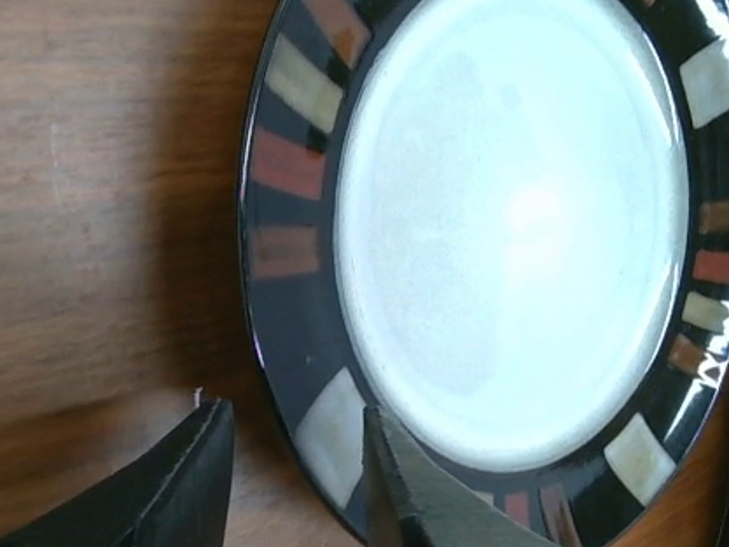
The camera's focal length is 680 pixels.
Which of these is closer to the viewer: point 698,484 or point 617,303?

point 617,303

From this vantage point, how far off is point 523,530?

approximately 3.1 in

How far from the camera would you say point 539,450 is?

approximately 8.9 in

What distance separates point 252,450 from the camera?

approximately 7.5 in

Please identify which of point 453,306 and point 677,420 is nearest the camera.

point 453,306

